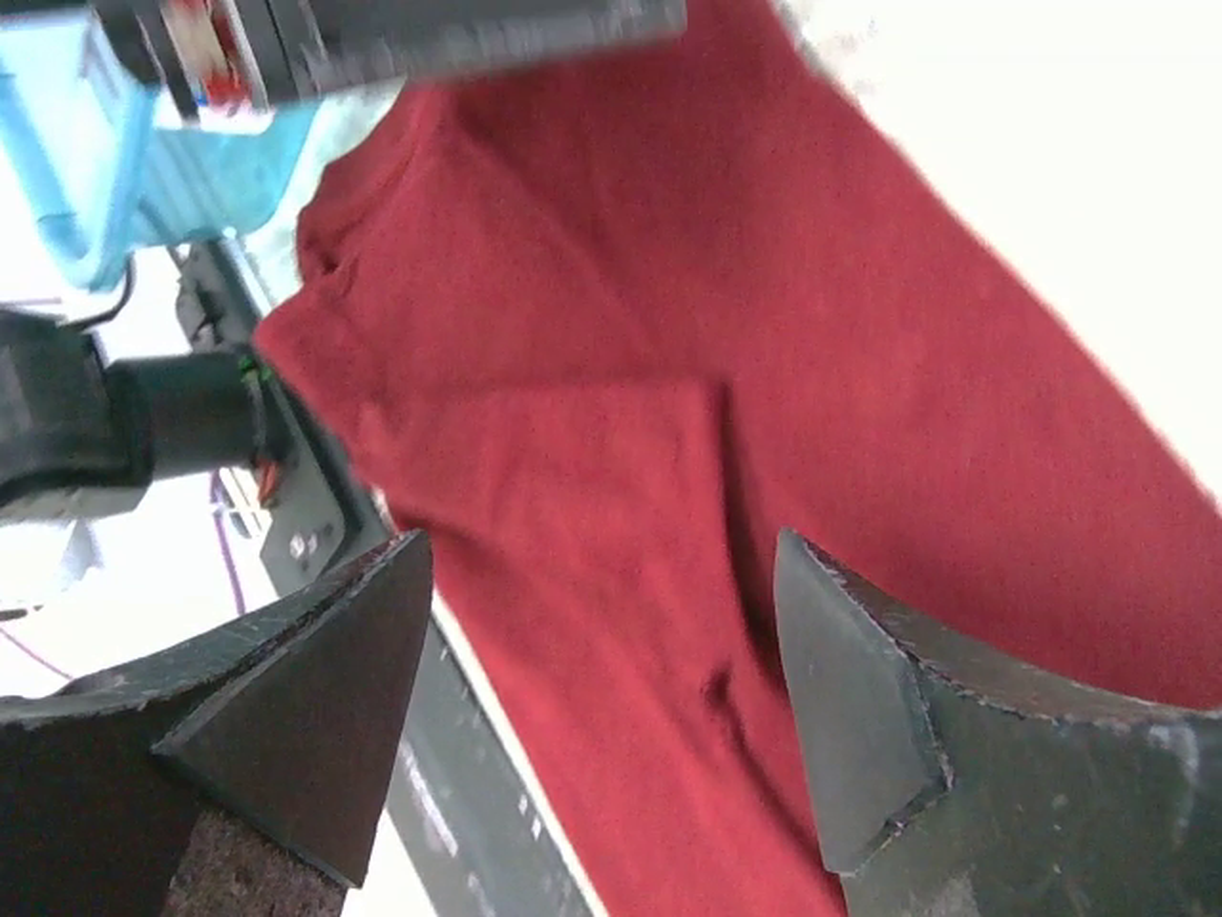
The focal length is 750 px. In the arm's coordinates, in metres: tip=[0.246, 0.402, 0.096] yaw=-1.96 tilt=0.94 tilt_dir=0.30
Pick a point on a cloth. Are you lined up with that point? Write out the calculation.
Cloth: pixel (634, 314)
Spot straight below the gripper: (795, 478)
Error right in the picture: about -0.057 m
Error up in the picture: about 0.044 m
Picture right, in the arm's axes = (cos(yaw), sin(yaw)) = (cos(-1.96), sin(-1.96)) = (-0.379, -0.925)
Picture up, in the arm's axes = (-sin(yaw), cos(yaw)) = (0.925, -0.379)
Move = error right * picture right + error up * picture up = -0.057 * (-0.379, -0.925) + 0.044 * (0.925, -0.379) = (0.062, 0.036) m
Goal = tip + move = (0.246, 0.402) + (0.062, 0.036) = (0.308, 0.438) m
Length of the move = sqrt(0.062^2 + 0.036^2) = 0.072 m
Lined up (within 0.02 m)? 0.072 >= 0.02, so no
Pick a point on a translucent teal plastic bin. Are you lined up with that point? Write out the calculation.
Translucent teal plastic bin: pixel (117, 182)
Spot straight below the gripper: (795, 478)
Error right in the picture: about -0.251 m
Error up in the picture: about 0.093 m
Picture right, in the arm's axes = (cos(yaw), sin(yaw)) = (cos(-1.96), sin(-1.96)) = (-0.379, -0.925)
Picture up, in the arm's axes = (-sin(yaw), cos(yaw)) = (0.925, -0.379)
Move = error right * picture right + error up * picture up = -0.251 * (-0.379, -0.925) + 0.093 * (0.925, -0.379) = (0.181, 0.197) m
Goal = tip + move = (0.246, 0.402) + (0.181, 0.197) = (0.427, 0.599) m
Length of the move = sqrt(0.181^2 + 0.197^2) = 0.268 m
Lined up (within 0.02 m)? 0.268 >= 0.02, so no
